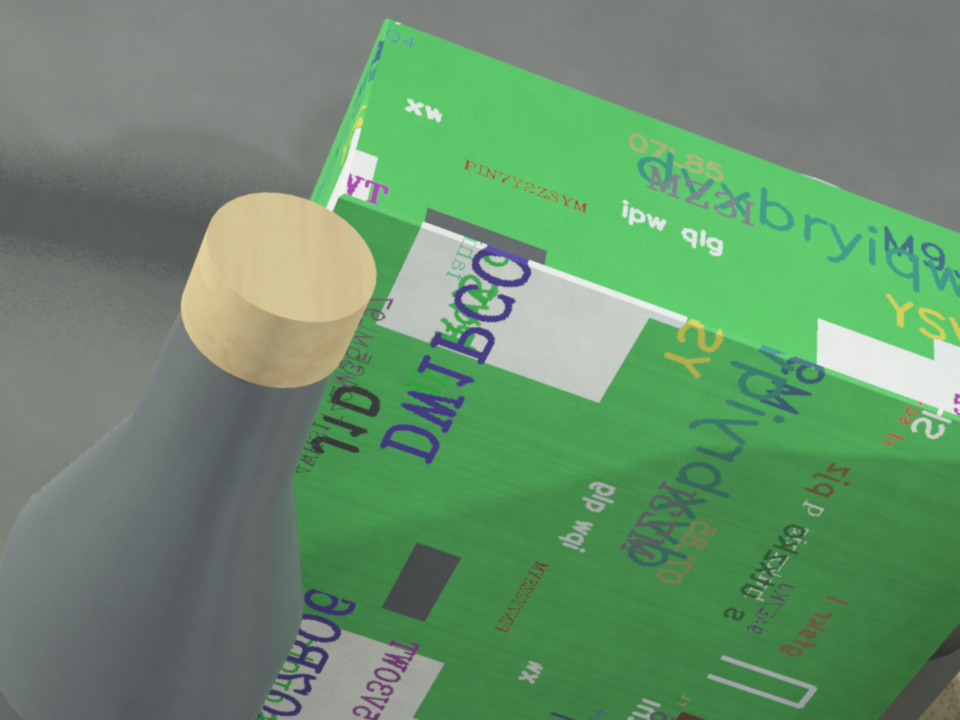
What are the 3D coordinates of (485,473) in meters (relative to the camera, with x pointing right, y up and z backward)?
(0.001, -0.024, -0.487)

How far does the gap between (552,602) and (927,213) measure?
399 mm

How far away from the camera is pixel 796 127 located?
872mm

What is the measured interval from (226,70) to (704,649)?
1.102 feet

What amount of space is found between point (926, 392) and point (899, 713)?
24.9 cm

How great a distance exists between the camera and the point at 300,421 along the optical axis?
399 millimetres

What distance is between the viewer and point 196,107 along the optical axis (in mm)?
758

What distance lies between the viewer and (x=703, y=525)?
1.607 ft

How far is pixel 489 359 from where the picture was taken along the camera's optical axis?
0.464 meters

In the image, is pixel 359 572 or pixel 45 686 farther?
pixel 359 572

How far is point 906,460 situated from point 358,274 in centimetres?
14.1

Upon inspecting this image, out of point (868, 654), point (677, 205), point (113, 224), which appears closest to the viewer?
point (677, 205)

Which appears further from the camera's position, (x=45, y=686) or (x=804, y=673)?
(x=804, y=673)

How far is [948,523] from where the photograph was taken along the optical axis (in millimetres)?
480

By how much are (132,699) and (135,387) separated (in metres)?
0.248

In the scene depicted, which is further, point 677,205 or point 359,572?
point 359,572

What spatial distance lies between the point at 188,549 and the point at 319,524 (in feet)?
0.309

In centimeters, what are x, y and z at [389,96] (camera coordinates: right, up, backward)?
(-1.9, 5.4, -46.4)

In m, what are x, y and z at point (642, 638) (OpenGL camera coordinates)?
(0.037, -0.064, -0.518)

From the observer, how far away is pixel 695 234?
469mm

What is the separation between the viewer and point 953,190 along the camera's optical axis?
88.1 centimetres

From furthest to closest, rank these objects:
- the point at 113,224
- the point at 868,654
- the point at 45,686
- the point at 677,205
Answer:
1. the point at 113,224
2. the point at 868,654
3. the point at 677,205
4. the point at 45,686

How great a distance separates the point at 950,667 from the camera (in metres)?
0.706
